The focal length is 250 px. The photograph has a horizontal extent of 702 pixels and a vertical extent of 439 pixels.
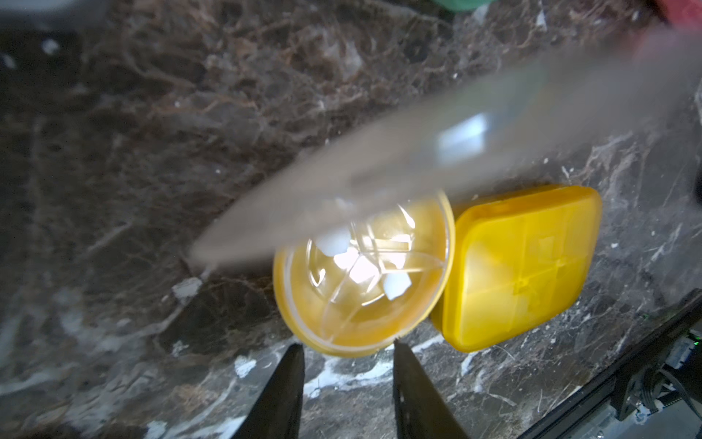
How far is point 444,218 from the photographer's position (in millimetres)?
97

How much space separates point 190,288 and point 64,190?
0.04m

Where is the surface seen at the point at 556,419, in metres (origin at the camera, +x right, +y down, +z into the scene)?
(0.199, 0.178, 0.234)

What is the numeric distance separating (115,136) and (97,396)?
0.08 metres

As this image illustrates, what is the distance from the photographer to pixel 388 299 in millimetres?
103

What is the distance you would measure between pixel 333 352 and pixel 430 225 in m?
0.06

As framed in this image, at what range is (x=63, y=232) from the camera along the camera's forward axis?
7.1cm

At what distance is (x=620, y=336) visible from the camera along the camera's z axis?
241 mm

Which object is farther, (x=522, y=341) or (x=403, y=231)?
(x=522, y=341)

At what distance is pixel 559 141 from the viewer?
136 millimetres

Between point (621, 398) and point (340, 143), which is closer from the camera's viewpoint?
point (340, 143)

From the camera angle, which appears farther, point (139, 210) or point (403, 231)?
point (403, 231)

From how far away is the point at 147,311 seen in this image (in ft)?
0.28

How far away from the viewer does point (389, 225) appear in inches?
3.98

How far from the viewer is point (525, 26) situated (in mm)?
109

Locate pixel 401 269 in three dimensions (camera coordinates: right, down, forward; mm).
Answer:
(22, 19, 103)

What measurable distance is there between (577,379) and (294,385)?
29.2 centimetres
